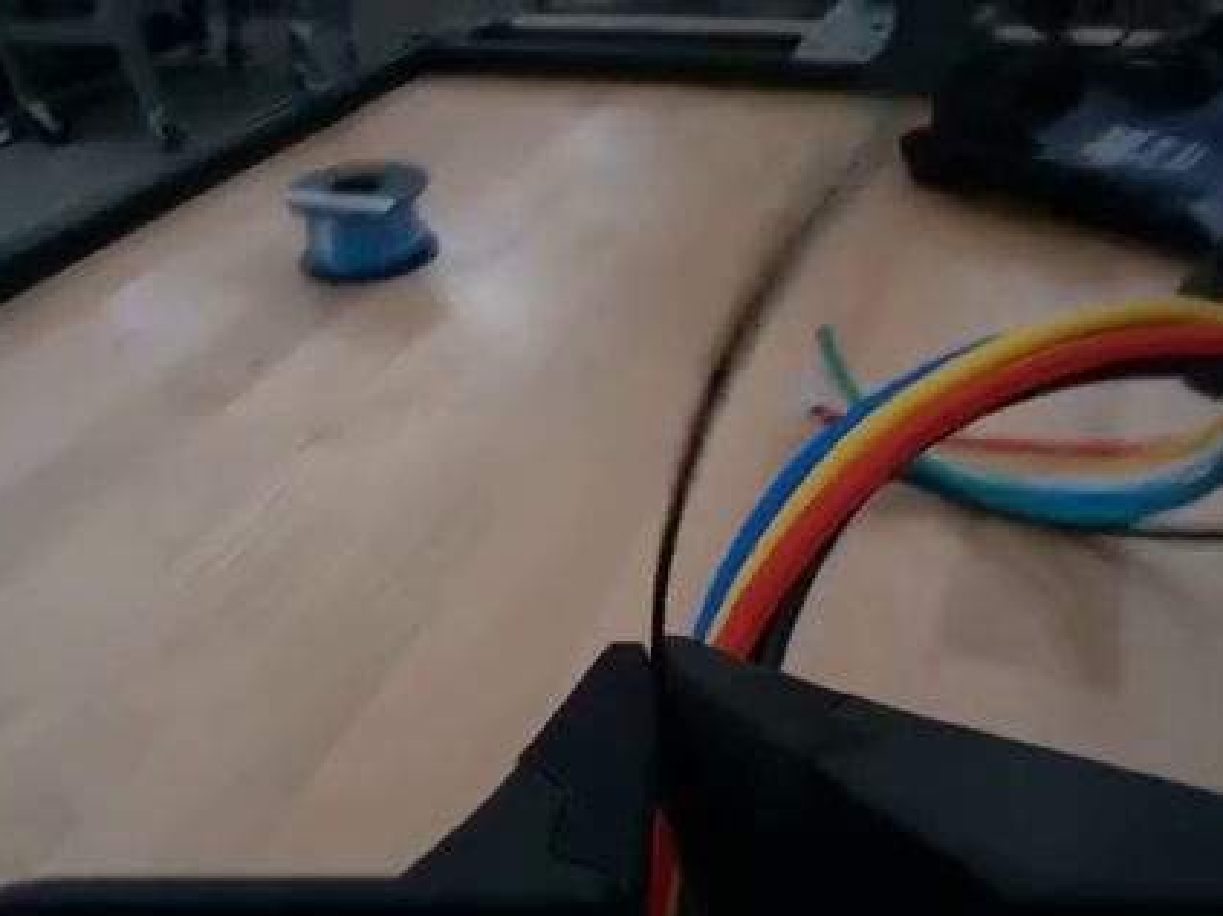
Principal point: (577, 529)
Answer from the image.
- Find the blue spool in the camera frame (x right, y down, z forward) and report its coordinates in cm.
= (-9.0, -12.9, 41.9)
